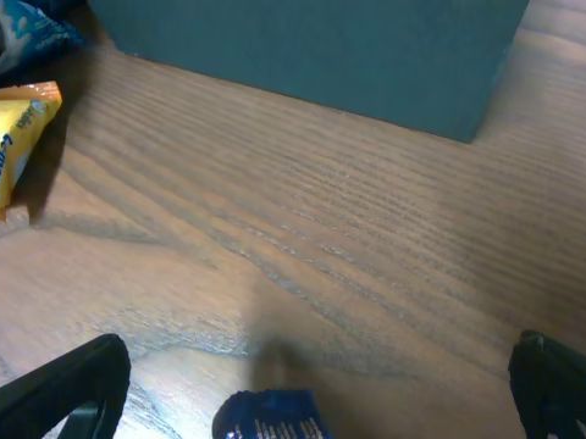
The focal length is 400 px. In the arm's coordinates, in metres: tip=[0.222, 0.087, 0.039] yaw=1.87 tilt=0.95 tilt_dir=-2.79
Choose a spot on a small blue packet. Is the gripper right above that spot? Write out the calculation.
Small blue packet: pixel (272, 414)
Where the gripper would land: (326, 388)
Error right in the image ≈ -0.014 m
Error up in the image ≈ -0.009 m
Image right, in the arm's axes = (cos(yaw), sin(yaw)) = (cos(1.87), sin(1.87)) = (-0.295, 0.956)
Image up, in the arm's axes = (-sin(yaw), cos(yaw)) = (-0.956, -0.295)
Move = error right × image right + error up × image up = -0.014 × (-0.295, 0.956) + (-0.009) × (-0.956, -0.295) = (0.013, -0.011) m
Target = tip + move = (0.222, 0.087) + (0.013, -0.011) = (0.235, 0.076) m
Length of the move = √(0.013² + (-0.011)²) = 0.017 m
Lined up (within 0.02 m)? 0.017 < 0.02, so yes
